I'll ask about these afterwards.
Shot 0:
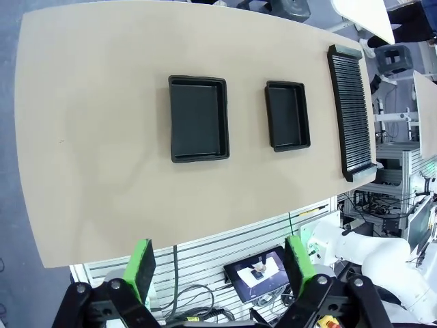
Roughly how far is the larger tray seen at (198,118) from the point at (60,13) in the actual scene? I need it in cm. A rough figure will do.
About 43 centimetres
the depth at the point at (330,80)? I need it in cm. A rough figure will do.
About 75 centimetres
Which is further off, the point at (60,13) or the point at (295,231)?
The point at (295,231)
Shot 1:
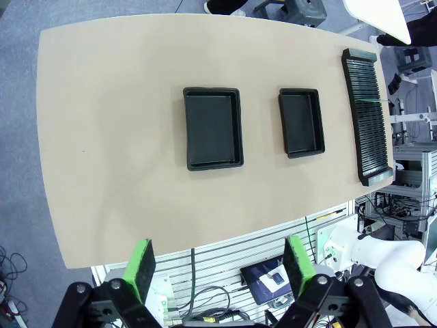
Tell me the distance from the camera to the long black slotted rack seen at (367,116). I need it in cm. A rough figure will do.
About 75 centimetres
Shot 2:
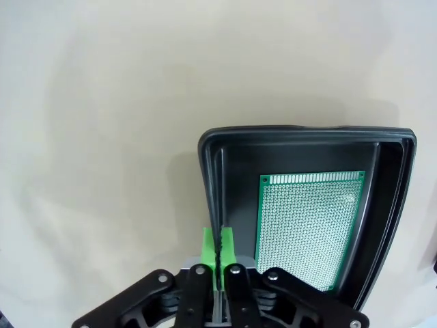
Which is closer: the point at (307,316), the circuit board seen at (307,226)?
The point at (307,316)
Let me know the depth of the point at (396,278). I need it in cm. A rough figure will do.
About 21 centimetres
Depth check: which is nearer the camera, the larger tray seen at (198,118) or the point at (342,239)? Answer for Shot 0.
The larger tray seen at (198,118)
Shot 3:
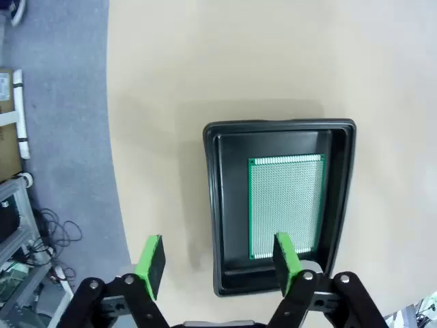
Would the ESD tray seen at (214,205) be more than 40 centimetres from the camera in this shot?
No
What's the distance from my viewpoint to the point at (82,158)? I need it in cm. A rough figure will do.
About 110 centimetres
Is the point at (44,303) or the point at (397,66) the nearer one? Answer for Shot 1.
The point at (44,303)
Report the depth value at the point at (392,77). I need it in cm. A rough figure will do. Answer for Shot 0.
About 252 centimetres
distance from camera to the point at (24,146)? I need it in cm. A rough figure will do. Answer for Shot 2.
About 14 centimetres
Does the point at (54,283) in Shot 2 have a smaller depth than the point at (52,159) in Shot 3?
Yes
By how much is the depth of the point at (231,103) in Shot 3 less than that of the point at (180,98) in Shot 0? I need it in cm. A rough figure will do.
33 centimetres
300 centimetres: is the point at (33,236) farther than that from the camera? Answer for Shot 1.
No
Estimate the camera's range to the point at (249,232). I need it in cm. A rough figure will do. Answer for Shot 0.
About 81 centimetres
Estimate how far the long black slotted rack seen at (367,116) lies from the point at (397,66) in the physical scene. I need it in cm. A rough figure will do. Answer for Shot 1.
About 243 centimetres
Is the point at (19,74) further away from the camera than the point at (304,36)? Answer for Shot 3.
Yes
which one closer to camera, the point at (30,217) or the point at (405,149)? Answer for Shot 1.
The point at (30,217)
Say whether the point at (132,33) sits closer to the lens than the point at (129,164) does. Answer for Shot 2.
Yes
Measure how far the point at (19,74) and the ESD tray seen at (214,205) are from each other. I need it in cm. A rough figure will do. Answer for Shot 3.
About 132 centimetres
